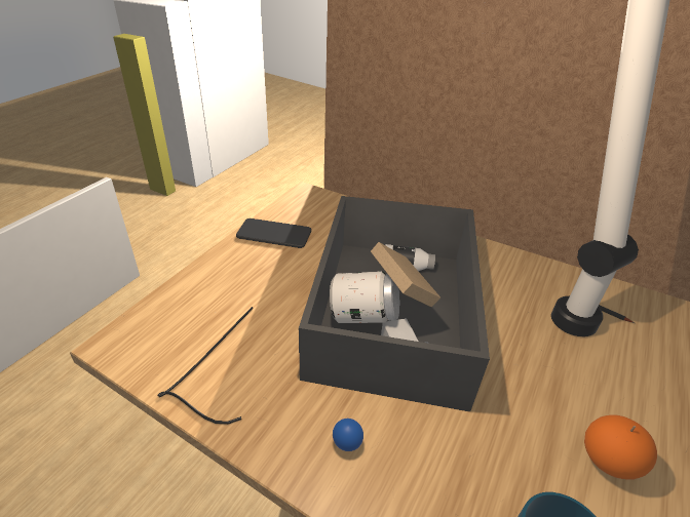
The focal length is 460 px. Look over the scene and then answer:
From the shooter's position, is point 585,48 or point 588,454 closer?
point 588,454

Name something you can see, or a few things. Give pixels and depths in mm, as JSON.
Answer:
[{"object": "ball", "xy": [347, 434], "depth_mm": 620}, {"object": "jar", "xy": [363, 297], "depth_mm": 751}, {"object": "box", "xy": [405, 275], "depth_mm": 722}]

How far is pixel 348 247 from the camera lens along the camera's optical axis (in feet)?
3.321

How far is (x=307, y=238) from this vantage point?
40.43 inches

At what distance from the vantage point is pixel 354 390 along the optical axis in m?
0.723

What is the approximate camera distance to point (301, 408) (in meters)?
0.691

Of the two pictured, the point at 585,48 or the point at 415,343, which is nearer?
the point at 415,343

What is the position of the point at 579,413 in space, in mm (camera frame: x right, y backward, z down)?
(343, -718, 229)

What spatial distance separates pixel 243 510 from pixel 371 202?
3.581 feet

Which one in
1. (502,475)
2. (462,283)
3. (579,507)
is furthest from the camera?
(462,283)

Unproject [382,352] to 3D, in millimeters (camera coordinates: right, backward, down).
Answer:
(52, -660, 132)

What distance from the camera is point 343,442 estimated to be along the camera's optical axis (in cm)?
62.0

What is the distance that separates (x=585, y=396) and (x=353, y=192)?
0.808m

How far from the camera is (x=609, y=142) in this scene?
698 millimetres

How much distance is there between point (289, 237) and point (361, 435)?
508 millimetres

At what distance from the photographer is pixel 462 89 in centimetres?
105.9

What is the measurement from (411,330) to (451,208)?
0.283 metres

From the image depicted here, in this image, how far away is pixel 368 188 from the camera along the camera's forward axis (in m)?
1.324
